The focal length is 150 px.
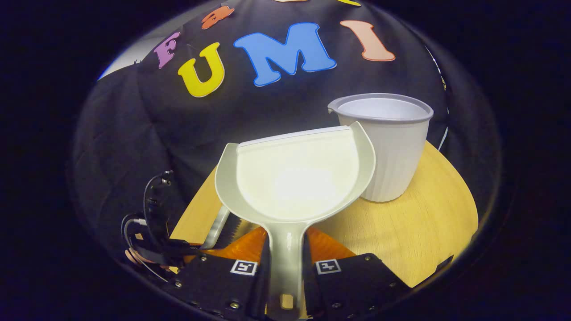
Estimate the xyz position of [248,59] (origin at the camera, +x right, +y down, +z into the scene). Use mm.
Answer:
(-152, -472, 409)

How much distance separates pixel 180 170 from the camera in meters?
0.713

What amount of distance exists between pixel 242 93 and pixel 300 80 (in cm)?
24.8

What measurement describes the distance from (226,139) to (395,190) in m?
0.720

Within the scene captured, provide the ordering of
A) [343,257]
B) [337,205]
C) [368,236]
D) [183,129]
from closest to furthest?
[343,257]
[337,205]
[368,236]
[183,129]

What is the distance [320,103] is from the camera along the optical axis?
1.690 feet

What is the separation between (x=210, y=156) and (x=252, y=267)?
77.7 cm

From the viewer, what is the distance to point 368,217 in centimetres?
26.1

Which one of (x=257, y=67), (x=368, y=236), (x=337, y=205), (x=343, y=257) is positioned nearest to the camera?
(x=343, y=257)

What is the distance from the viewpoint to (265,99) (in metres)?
0.528

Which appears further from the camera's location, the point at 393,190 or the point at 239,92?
the point at 239,92

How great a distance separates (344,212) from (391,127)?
0.235 m

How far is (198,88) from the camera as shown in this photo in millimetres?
497

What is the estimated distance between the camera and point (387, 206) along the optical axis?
25.9 centimetres

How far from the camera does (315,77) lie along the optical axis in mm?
443

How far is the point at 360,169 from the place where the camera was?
148mm

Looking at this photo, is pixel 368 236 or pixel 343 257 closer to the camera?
pixel 343 257

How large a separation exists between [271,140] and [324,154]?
0.247 feet

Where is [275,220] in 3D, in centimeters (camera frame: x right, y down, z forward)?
(-1.1, 6.6, 13.6)

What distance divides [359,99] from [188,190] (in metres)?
1.018

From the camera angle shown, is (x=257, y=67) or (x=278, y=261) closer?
(x=278, y=261)

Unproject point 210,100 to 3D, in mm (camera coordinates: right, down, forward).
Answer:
(-358, -338, 538)

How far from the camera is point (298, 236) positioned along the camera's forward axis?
4.14 inches
